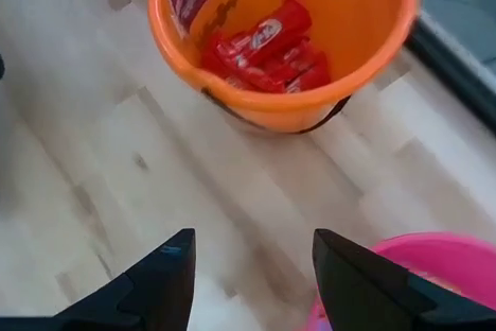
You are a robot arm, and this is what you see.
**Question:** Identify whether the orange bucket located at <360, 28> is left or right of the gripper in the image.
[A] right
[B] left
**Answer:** A

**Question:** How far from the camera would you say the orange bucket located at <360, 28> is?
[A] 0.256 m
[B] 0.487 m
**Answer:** A

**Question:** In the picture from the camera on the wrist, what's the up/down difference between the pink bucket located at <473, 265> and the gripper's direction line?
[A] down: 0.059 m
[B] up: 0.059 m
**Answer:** A

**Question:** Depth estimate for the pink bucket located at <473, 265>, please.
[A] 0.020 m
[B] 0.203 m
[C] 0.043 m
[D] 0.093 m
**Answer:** B

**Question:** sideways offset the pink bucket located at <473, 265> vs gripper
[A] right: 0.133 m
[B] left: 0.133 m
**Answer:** A

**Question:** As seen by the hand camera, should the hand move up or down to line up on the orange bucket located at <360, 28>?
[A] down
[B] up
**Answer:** B

